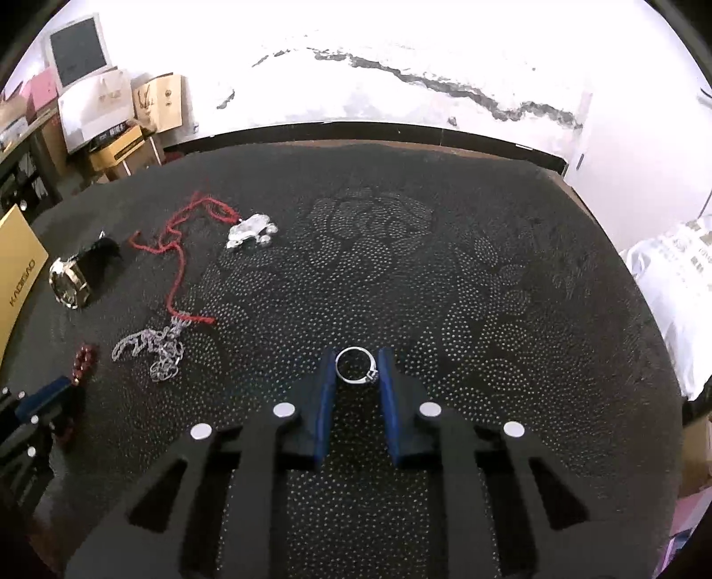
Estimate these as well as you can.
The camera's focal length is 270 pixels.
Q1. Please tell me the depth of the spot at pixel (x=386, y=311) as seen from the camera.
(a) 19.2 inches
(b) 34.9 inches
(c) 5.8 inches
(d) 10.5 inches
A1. c

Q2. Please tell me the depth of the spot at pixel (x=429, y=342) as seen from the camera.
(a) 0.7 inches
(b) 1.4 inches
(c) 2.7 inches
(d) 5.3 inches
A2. d

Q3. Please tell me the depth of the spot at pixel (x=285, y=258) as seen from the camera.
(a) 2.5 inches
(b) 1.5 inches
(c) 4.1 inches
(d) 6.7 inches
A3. d

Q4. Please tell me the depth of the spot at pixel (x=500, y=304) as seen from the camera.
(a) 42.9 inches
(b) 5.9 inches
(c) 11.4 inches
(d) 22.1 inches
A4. b

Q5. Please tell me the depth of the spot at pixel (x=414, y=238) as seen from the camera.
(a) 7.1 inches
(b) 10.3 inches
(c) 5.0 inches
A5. a

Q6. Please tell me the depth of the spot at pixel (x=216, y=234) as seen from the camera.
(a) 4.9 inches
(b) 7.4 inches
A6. b

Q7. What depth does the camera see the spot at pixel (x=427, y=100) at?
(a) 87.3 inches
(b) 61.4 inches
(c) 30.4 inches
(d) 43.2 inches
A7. d

